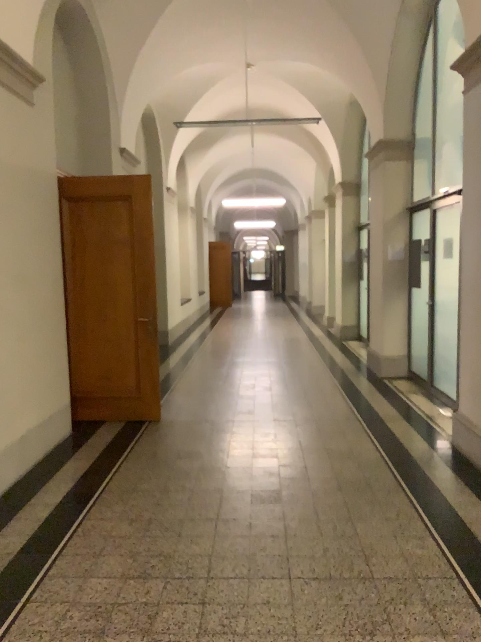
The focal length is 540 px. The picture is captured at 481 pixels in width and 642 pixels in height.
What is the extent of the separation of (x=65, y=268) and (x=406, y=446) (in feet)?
10.8

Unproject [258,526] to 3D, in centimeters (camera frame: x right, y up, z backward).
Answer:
(10, -119, -309)

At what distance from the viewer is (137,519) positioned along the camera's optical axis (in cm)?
321

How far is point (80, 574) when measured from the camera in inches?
105

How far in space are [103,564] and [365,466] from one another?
2035 mm

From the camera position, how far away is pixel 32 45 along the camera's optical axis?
4.08m

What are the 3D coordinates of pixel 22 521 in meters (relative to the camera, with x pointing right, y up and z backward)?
(-1.31, -1.21, -3.21)

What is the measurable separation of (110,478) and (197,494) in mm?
706

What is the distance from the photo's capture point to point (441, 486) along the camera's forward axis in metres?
3.57

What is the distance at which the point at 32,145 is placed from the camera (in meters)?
4.14

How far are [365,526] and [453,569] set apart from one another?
1.76 feet

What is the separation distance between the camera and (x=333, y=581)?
2.57 m

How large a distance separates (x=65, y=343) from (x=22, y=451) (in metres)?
1.19

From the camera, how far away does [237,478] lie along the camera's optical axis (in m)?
3.77

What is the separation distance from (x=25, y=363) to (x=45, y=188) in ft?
4.86

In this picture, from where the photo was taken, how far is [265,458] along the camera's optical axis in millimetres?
4133

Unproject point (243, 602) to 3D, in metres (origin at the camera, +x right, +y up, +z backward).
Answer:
(0.01, -1.28, -2.44)

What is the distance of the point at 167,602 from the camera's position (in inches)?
96.2
